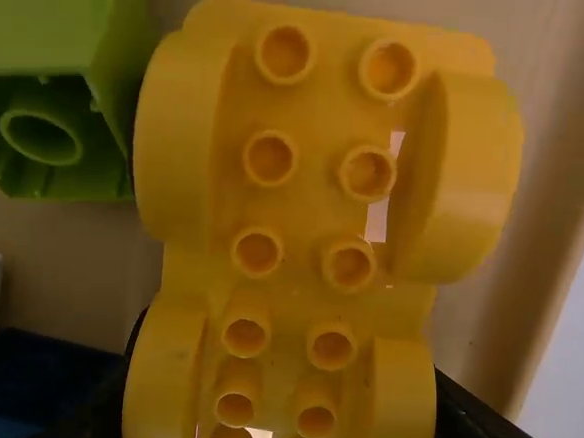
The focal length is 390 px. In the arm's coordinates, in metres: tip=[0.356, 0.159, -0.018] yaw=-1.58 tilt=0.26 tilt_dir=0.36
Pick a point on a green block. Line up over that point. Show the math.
Green block: at (113, 60)
Going straight down, the gripper lands at: (277, 385)
Gap right in the image: about -0.024 m
Gap up in the image: about 0.070 m
Image right, in the arm's axes = (cos(yaw), sin(yaw)) = (cos(-1.58), sin(-1.58)) = (-0.009, -1.000)
Image up, in the arm's axes = (-sin(yaw), cos(yaw)) = (1.000, -0.009)
Move = gap right * image right + gap up * image up = -0.024 * (-0.009, -1.000) + 0.070 * (1.000, -0.009) = (0.070, 0.023) m
Target = tip + move = (0.356, 0.159) + (0.070, 0.023) = (0.426, 0.182) m
Length of the move = sqrt(0.070^2 + 0.023^2) = 0.074 m
Lined up already (within 0.02 m)? 0.074 >= 0.02, so no
